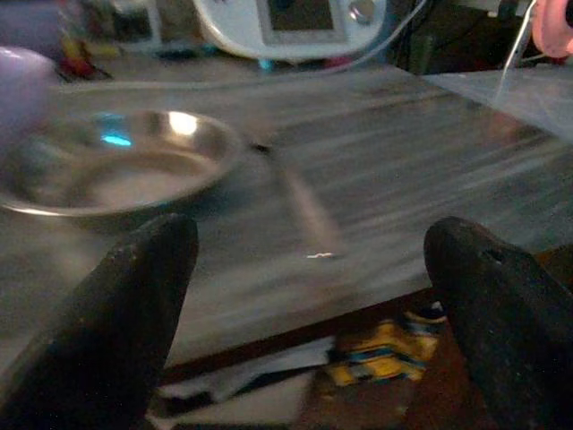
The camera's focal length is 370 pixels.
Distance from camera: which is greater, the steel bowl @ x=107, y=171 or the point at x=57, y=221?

steel bowl @ x=107, y=171

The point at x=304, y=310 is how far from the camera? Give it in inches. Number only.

6.3

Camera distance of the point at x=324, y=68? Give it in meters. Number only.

0.508

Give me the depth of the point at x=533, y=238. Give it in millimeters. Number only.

207

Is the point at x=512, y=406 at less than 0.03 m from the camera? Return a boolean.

False

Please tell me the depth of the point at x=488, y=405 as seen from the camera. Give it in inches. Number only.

2.9

